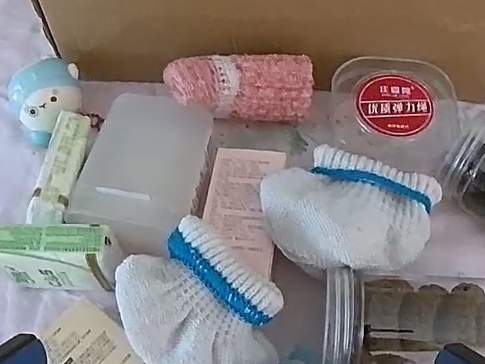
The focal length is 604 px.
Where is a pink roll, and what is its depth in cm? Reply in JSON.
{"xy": [239, 87], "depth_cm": 32.3}
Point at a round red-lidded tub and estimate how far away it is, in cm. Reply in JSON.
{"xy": [397, 108], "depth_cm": 32.5}
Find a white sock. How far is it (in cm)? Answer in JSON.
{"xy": [195, 322], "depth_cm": 26.3}
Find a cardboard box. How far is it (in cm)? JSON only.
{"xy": [280, 14], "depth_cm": 32.3}
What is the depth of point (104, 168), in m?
0.32
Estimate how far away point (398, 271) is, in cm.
31.5
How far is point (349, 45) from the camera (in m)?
0.34
